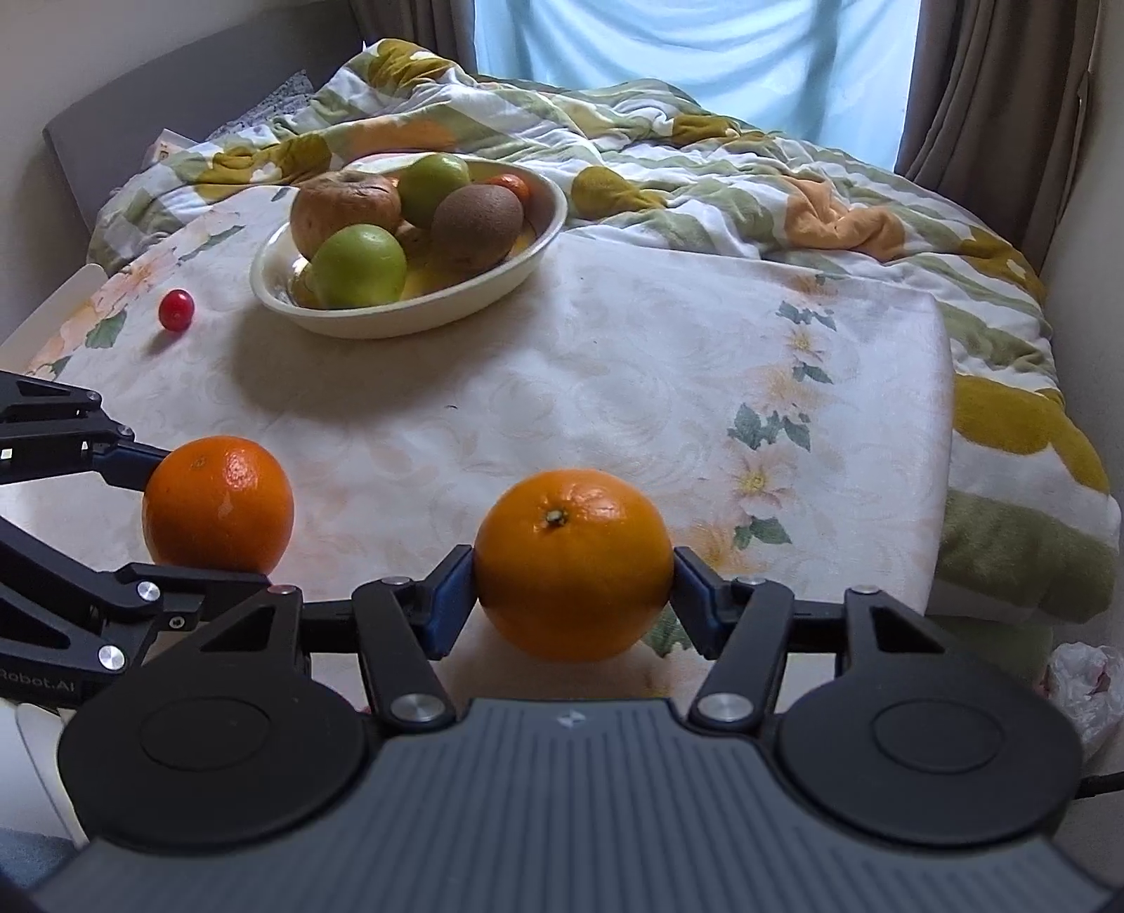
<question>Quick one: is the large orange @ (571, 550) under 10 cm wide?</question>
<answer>Yep</answer>
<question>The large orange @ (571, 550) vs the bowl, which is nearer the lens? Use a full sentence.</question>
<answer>Between the large orange @ (571, 550) and the bowl, the one more in the foreground is the large orange.</answer>
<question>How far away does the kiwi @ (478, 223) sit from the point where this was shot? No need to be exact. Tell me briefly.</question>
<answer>The kiwi @ (478, 223) sits 26 cm from the camera.</answer>
